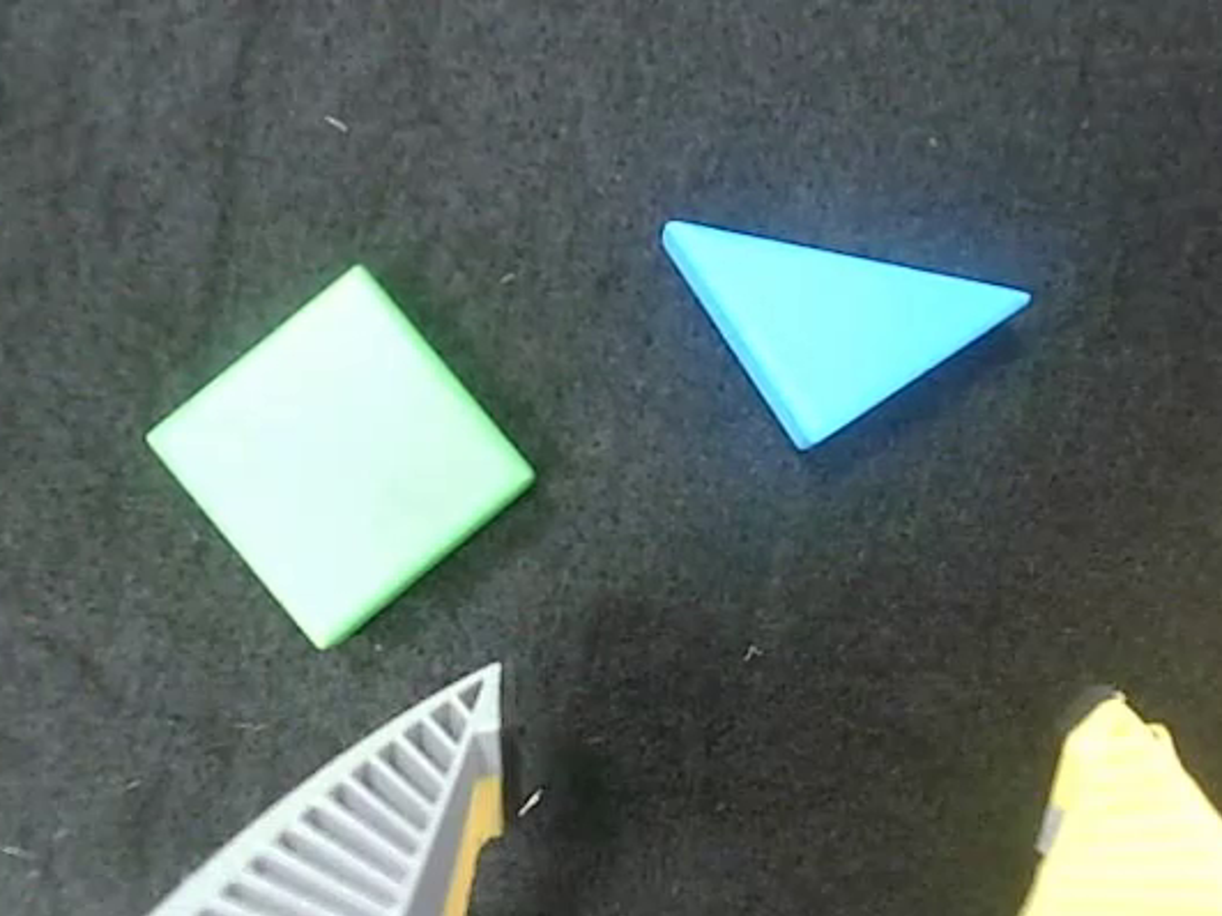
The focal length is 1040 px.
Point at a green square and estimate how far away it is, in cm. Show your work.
Pixel: (337, 454)
Opposite edges: (251, 349), (432, 567)
Span in pixels = √((432 - 251)² + (567 - 349)²) = 283 px
Actual span ≈ 3.6 cm
Depth = focal length × actual span / span in pixels = 1040 × 3.6 / 283 = 13.2 cm
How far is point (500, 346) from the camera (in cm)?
14.2
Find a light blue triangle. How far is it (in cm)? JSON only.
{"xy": [836, 332], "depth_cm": 13.3}
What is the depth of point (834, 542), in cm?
14.2
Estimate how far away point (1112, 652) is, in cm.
14.2
